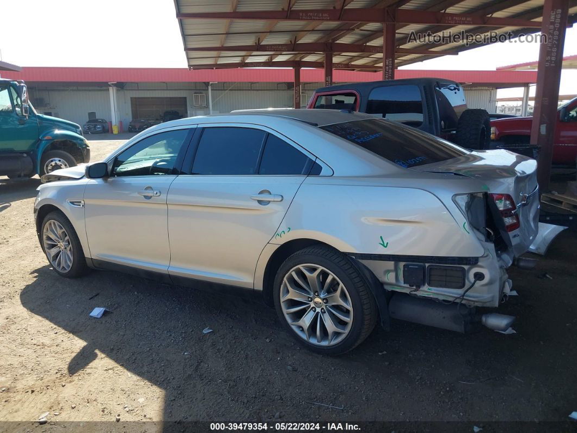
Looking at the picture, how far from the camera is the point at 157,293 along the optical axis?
4566mm

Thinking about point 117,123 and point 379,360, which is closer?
point 379,360

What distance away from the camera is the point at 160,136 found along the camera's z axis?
418 centimetres

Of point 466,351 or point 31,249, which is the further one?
point 31,249

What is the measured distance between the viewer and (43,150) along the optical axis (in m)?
10.7

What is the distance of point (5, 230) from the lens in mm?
7144

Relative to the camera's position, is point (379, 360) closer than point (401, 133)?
Yes

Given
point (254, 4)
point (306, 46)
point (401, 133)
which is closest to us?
point (401, 133)

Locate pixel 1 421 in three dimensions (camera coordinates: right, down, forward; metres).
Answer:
(-1.75, 1.25, 2.73)

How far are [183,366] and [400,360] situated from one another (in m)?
1.56

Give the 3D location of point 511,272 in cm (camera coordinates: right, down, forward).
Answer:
(235, 58, 472)

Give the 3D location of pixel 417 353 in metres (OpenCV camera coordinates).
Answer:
(0.95, 1.01, 3.30)

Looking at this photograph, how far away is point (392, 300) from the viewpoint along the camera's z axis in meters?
3.03

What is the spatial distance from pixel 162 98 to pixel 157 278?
42.9 meters

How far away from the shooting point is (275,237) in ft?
10.7

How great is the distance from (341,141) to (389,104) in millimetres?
3868

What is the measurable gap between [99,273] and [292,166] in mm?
3001

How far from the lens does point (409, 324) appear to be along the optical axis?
12.3 ft

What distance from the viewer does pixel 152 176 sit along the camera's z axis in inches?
160

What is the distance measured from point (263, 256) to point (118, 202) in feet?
5.53

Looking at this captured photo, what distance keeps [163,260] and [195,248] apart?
44 centimetres

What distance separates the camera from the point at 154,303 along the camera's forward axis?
14.2 ft

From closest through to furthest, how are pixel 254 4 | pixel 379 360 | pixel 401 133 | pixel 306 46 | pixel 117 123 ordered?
pixel 379 360 → pixel 401 133 → pixel 254 4 → pixel 306 46 → pixel 117 123
